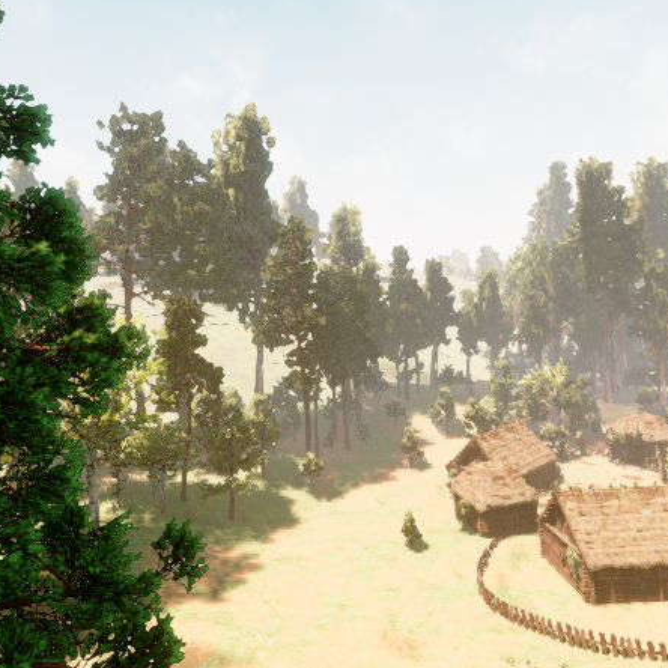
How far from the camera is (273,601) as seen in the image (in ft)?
139

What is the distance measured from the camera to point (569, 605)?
141 feet

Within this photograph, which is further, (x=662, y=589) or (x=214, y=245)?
(x=214, y=245)

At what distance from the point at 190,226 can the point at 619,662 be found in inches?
2635

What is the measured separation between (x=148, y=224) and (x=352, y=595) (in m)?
52.7

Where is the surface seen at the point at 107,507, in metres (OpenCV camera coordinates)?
(-26.30, 19.72, 55.67)

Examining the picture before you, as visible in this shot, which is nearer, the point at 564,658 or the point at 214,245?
the point at 564,658

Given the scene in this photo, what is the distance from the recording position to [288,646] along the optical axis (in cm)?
3604

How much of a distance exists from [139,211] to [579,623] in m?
68.9

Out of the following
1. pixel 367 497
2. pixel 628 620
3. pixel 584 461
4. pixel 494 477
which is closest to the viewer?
pixel 628 620

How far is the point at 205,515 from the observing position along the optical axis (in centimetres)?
5617

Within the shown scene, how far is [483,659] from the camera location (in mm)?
33121

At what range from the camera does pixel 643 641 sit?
126 ft

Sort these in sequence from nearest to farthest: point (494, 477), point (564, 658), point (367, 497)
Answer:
point (564, 658) < point (494, 477) < point (367, 497)

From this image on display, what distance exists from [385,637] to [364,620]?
259cm

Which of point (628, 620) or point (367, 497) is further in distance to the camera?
point (367, 497)

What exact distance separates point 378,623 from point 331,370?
4000cm

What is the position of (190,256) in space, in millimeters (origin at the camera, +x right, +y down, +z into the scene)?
(-21852, -11866, 70305)

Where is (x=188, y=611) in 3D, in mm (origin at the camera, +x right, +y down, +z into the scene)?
(-11976, 22240, 40332)

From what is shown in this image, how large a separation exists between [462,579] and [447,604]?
14.5 ft

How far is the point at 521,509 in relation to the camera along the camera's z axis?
54373 mm

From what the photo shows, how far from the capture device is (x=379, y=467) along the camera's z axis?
7650 centimetres

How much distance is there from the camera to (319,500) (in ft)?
208
